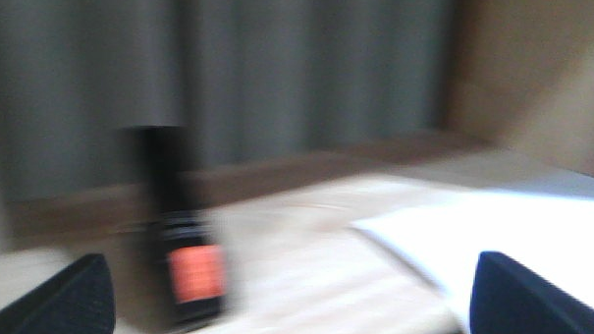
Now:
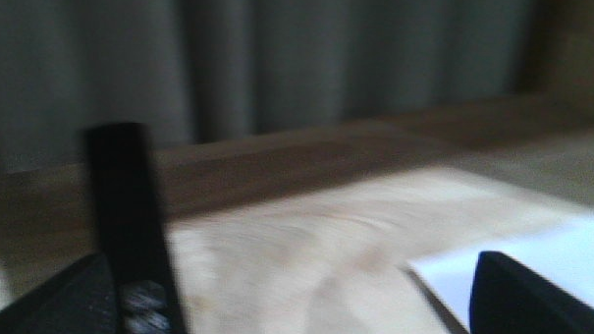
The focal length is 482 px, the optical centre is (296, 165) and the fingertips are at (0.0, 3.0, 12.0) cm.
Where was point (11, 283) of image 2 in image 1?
[70, 254]
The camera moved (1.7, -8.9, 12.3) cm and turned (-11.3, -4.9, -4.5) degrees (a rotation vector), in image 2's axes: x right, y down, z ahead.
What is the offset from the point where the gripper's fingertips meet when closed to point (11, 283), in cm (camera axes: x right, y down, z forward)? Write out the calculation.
In image 1: (70, 254)
Lens distortion: small
Without the rotation = (70, 254) rotated by (11.3, 4.9, 4.5) degrees = (119, 141)
Shift in y = 141 - 283 = -142 px
Pixels from centre = 141 - 165 = -24 px
Depth = (focal length × move down - pixels from centre × move ahead) / shift = (482 × (-8.9) - (-24) × 12.3) / (-142) = (-4289.8 - (-295.2)) / (-142) = -3994.6 / (-142) = 28.1 cm
Right of the camera = (x - centre x) × depth / focal length = (11 - 296) × 28.1 / 482 = -16.6 cm
Down from the camera = (y - centre y) × depth / focal length = (283 - 165) × 28.1 / 482 = 6.9 cm
From the fingertips = (right, down, depth) - fingertips = (-16.6, 6.9, 28.1) - (0.0, 3.0, 12.0) = (-16.6, 3.9, 16.1) cm
If I closed now, would that point be between the fingertips? no
